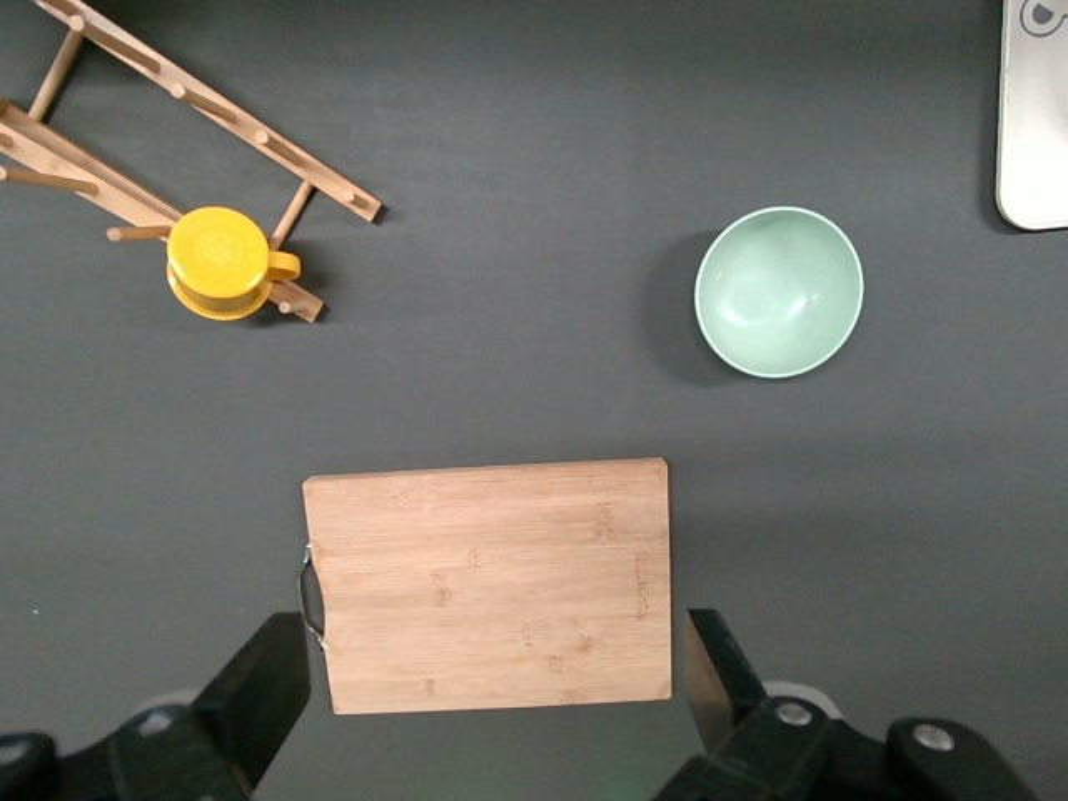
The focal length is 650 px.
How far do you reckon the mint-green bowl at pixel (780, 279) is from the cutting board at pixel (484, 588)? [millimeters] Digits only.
383
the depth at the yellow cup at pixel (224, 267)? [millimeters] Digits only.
460
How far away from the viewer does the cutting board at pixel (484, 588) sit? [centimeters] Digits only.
60.4
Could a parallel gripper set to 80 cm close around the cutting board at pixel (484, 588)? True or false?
true
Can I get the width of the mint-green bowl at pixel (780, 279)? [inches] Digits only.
5.3
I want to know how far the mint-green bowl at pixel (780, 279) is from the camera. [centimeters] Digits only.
55.2
